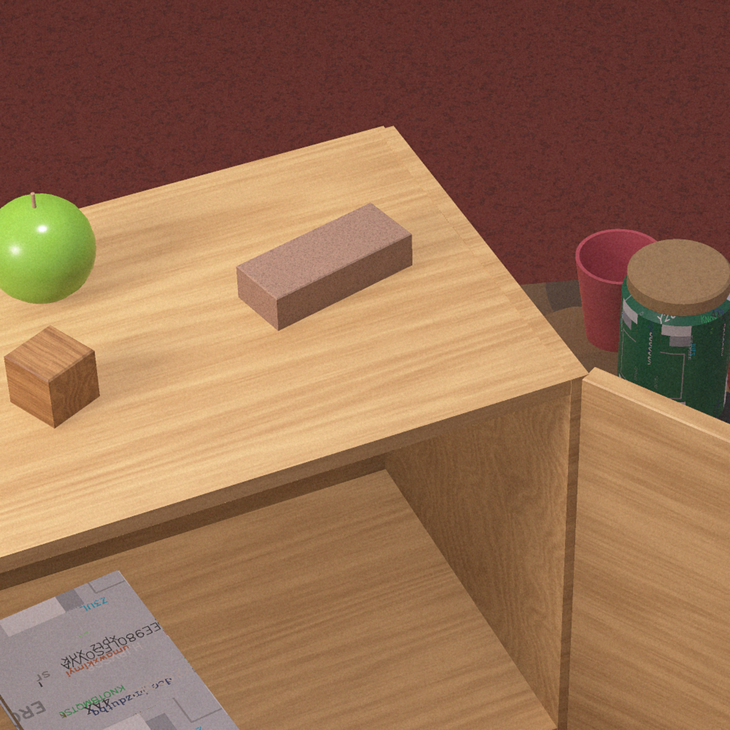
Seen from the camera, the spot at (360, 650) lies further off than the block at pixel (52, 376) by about 30 cm.
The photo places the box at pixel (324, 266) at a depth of 153 cm.
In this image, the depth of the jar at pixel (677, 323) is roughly 184 cm.
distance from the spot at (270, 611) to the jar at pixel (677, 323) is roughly 36 cm
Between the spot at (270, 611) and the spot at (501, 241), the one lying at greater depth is the spot at (501, 241).
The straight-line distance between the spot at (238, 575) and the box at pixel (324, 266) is 34 cm.
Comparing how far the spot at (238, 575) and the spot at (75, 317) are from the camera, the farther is the spot at (238, 575).
